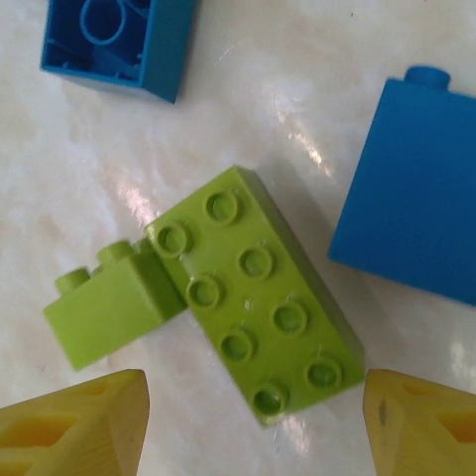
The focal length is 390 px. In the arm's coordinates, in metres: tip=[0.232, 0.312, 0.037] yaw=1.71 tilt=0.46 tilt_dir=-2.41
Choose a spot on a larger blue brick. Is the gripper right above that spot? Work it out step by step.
Larger blue brick: pixel (450, 159)
Where the gripper would land: (261, 381)
Error right in the image ≈ 0.040 m
Error up in the image ≈ 0.052 m
Image right, in the arm's axes = (cos(yaw), sin(yaw)) = (cos(1.71), sin(1.71)) = (-0.139, 0.990)
Image up, in the arm's axes = (-sin(yaw), cos(yaw)) = (-0.990, -0.139)
Move = error right × image right + error up × image up = 0.040 × (-0.139, 0.990) + 0.052 × (-0.990, -0.139) = (-0.057, 0.032) m
Target = tip + move = (0.232, 0.312) + (-0.057, 0.032) = (0.175, 0.344) m
Length of the move = √((-0.057)² + 0.032²) = 0.065 m
Lined up (within 0.02 m)? 0.065 ≥ 0.02, so no
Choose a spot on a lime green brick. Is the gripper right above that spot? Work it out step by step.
Lime green brick: pixel (288, 346)
Where the gripper would land: (261, 381)
Error right in the image ≈ 0.006 m
Error up in the image ≈ 0.008 m
Image right, in the arm's axes = (cos(yaw), sin(yaw)) = (cos(1.71), sin(1.71)) = (-0.139, 0.990)
Image up, in the arm's axes = (-sin(yaw), cos(yaw)) = (-0.990, -0.139)
Move = error right × image right + error up × image up = 0.006 × (-0.139, 0.990) + 0.008 × (-0.990, -0.139) = (-0.009, 0.005) m
Target = tip + move = (0.232, 0.312) + (-0.009, 0.005) = (0.223, 0.317) m
Length of the move = √((-0.009)² + 0.005²) = 0.010 m
Lined up (within 0.02 m)? 0.010 < 0.02, so yes
